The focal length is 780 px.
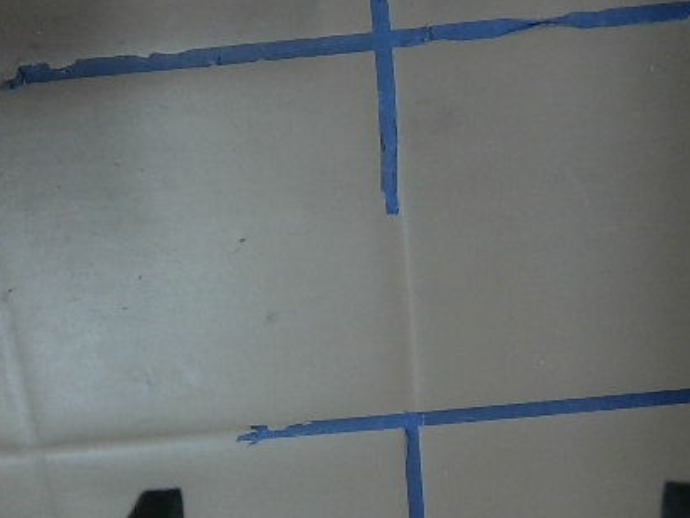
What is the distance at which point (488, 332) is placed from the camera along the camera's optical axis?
19.27 inches

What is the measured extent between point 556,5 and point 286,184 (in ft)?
0.603

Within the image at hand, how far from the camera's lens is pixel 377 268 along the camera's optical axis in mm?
478

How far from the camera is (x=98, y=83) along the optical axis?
44.6 centimetres

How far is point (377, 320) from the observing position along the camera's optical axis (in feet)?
1.601

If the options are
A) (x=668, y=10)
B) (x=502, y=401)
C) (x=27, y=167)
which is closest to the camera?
(x=668, y=10)

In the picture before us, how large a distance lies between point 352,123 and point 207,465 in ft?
0.797

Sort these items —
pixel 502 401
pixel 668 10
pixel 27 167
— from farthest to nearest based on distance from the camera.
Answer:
pixel 502 401 > pixel 27 167 > pixel 668 10

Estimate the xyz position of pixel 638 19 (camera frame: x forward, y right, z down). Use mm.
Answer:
(432, 165, -135)

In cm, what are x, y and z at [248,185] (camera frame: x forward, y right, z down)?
(46.3, -5.7, -4.3)

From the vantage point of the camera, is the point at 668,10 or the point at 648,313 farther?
the point at 648,313

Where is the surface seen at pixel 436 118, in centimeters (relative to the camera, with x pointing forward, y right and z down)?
(45.0, 5.3, -8.2)

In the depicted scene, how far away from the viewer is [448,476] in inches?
20.49

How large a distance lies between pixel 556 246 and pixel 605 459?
0.497 feet

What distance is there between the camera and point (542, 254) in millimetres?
474

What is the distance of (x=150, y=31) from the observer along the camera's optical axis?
0.437 meters

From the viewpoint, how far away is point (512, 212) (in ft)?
1.530

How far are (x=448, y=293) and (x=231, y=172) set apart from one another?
15.1 cm

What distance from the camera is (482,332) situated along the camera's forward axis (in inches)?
19.27

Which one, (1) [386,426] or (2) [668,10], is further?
(1) [386,426]

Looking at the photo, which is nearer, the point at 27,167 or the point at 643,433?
the point at 27,167

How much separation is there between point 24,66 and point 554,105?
0.304m

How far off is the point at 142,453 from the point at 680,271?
360mm
